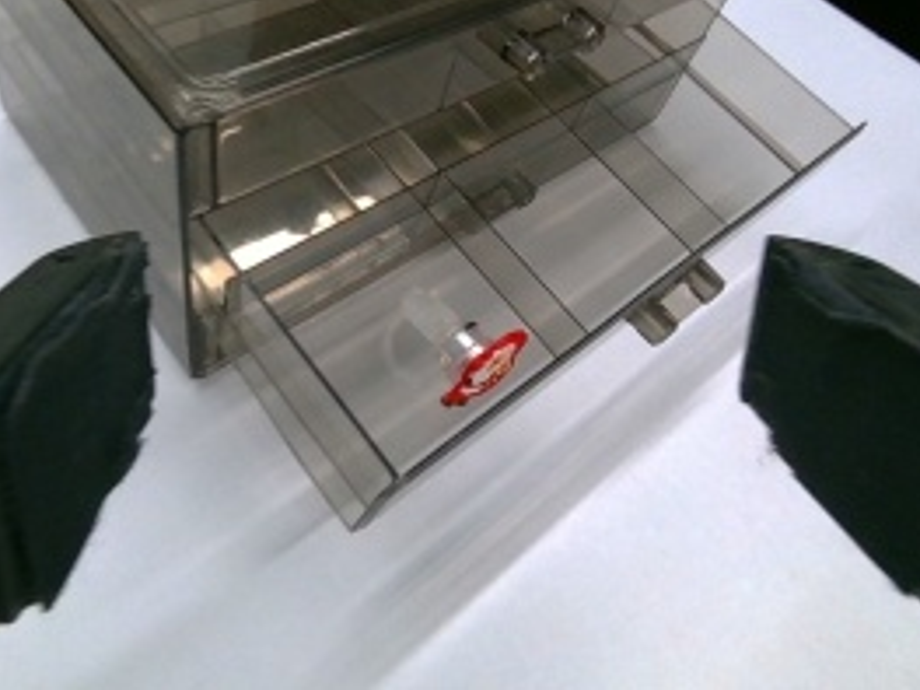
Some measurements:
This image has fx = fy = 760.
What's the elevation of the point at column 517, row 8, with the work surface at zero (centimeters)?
Its height is 10.0 cm.
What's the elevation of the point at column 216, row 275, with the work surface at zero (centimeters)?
Its height is 5.6 cm.
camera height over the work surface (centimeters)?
It's 21.0 cm up.
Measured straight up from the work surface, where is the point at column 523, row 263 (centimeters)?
Its height is 0.0 cm.
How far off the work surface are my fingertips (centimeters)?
I'd estimate 11.8 cm.
